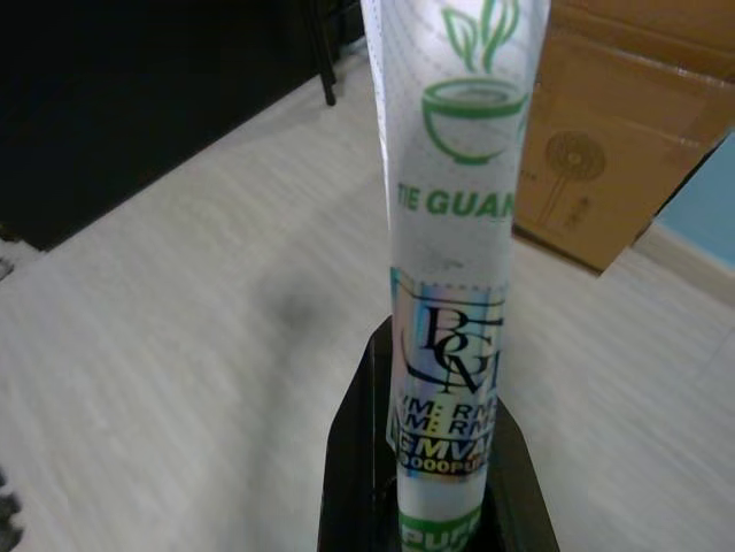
What's the camera depth reading for the thin white tea packet at pixel (x=450, y=254), in cm?

5.1 centimetres

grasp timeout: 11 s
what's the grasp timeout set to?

11 s

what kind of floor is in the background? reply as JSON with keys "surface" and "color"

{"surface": "floor", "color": "light grey"}

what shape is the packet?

It's long and narrow, like a stick or tube.

How far do you reckon the thin white tea packet at pixel (x=450, y=254) is from pixel (x=677, y=515), in cm?

78.0 centimetres

Depth to pixel (x=129, y=177), please. Report lengths in cm.

91.0 centimetres

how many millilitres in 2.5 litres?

2500 ml

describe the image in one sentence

A slim white packet with green print and a shiny holographic label is upright in front of a black gripper, with a light floor, a cardboard box and a dark object behind it.

How far from the camera would you say pixel (x=597, y=146) is, in cm?

58.8 centimetres

